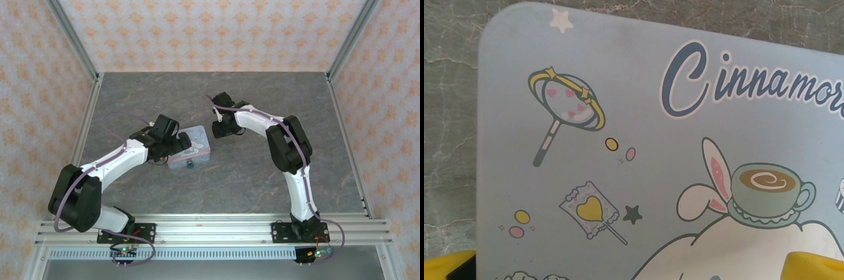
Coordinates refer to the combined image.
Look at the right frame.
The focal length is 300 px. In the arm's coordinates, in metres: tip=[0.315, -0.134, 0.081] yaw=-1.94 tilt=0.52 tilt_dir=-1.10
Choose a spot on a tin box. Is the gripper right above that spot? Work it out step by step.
Tin box: pixel (642, 125)
Where the gripper would land: (631, 262)
Error right in the image ≈ 0.005 m
Error up in the image ≈ 0.044 m
Image right, in the arm's axes = (cos(yaw), sin(yaw)) = (cos(-1.94), sin(-1.94)) = (-0.361, -0.933)
Image up, in the arm's axes = (-sin(yaw), cos(yaw)) = (0.933, -0.361)
Move = error right · image right + error up · image up = 0.005 · (-0.361, -0.933) + 0.044 · (0.933, -0.361) = (0.039, -0.021) m
Goal = tip + move = (0.315, -0.134) + (0.039, -0.021) = (0.354, -0.155) m
Distance to move = √(0.039² + (-0.021)²) = 0.044 m
Lined up (within 0.02 m)? 0.044 ≥ 0.02, so no
